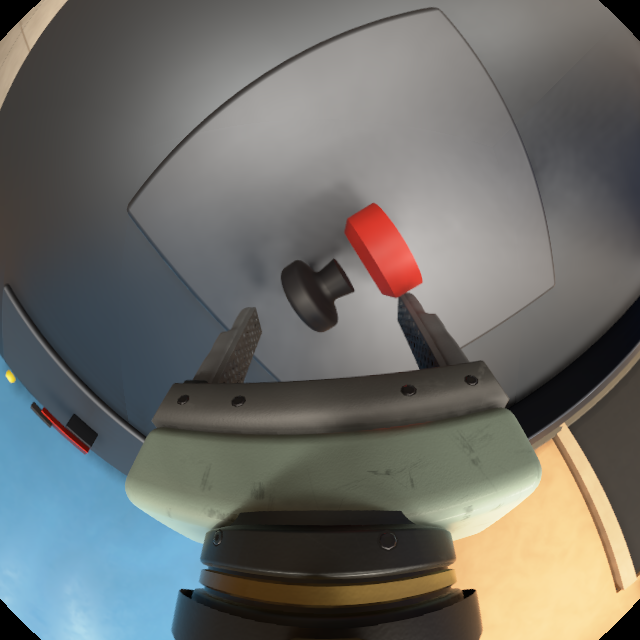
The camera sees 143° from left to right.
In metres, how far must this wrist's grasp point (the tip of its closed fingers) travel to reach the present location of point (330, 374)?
0.098

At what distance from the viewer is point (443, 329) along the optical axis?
0.375 ft

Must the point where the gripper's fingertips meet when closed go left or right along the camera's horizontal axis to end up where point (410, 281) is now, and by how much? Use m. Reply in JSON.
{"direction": "right", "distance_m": 0.043}

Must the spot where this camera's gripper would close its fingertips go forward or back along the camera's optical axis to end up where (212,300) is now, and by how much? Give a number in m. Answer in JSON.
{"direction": "forward", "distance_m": 0.039}

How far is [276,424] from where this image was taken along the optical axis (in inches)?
2.50

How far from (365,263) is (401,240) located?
0.072ft

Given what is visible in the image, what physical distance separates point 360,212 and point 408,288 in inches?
1.96

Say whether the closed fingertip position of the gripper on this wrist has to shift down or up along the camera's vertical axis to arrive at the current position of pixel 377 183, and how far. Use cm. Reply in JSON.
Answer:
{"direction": "up", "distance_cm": 9.0}

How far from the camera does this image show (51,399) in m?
0.314

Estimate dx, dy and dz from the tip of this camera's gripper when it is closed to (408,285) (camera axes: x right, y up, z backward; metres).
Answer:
(0.043, 0.014, 0.032)

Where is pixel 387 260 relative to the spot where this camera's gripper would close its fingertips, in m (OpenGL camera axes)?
(0.028, 0.025, 0.043)

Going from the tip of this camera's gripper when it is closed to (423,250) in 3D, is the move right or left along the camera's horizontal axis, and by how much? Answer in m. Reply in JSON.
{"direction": "right", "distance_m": 0.075}

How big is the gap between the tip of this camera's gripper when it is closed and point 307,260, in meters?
0.048

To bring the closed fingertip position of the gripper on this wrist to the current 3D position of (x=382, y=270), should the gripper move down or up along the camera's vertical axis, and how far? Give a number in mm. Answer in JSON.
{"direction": "up", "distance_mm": 20}

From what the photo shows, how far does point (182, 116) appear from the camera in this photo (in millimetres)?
137

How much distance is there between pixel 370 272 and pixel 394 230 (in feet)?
0.083

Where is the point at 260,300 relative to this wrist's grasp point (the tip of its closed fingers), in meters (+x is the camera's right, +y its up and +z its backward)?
(-0.053, 0.012, -0.039)

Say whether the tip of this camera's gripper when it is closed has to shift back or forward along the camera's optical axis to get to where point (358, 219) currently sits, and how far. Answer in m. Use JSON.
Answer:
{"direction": "back", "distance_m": 0.036}

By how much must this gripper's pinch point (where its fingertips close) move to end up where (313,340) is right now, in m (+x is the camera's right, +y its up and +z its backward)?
(-0.011, -0.022, -0.059)

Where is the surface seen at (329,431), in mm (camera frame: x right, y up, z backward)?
(2, -29, -62)
